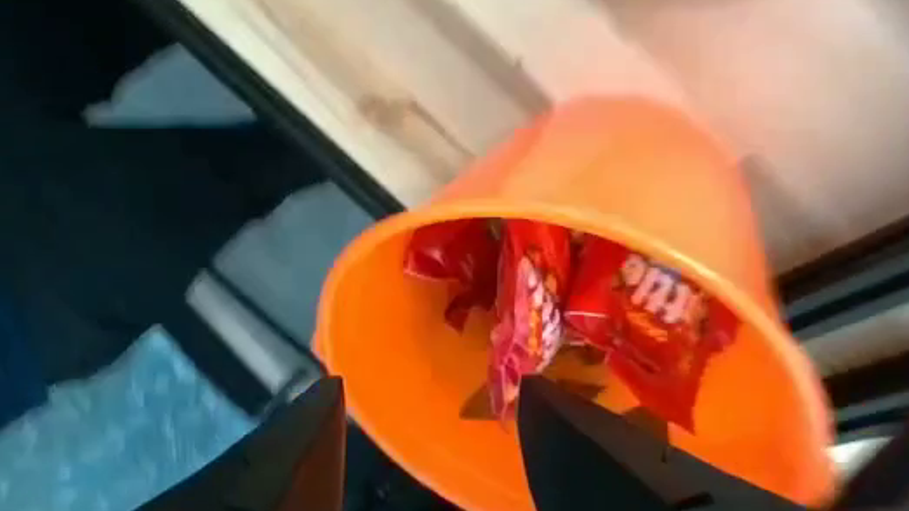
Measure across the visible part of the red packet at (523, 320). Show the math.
Real size: about 2.0 cm
Edges: (499, 318), (562, 324)
Size in the image = sqrt((562 - 499)^2 + (324 - 318)^2) = 63 px
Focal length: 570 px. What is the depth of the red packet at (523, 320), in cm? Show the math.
Distance from the camera = focal length * real size / size in the image = 570 * 2.0 / 63 = 18.1 cm
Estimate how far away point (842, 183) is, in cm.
19.7
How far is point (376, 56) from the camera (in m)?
0.250
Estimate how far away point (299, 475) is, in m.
0.068
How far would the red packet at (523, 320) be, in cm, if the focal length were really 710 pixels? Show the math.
Distance from the camera = focal length * real size / size in the image = 710 * 2.0 / 63 = 22.5 cm
